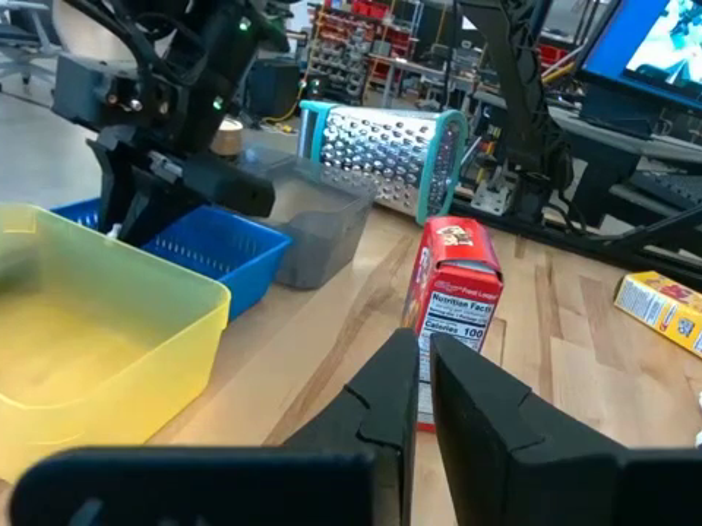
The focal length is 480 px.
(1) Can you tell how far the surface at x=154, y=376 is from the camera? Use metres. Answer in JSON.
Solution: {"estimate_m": 0.255}
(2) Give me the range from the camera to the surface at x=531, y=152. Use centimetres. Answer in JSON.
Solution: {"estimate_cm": 69.4}
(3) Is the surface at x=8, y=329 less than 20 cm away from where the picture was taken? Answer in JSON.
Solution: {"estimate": false}
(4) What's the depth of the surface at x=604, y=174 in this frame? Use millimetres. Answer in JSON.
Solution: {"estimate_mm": 977}
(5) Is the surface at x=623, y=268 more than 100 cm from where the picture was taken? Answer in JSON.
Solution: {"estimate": false}
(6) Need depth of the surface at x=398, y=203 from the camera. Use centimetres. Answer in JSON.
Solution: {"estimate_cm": 67.9}
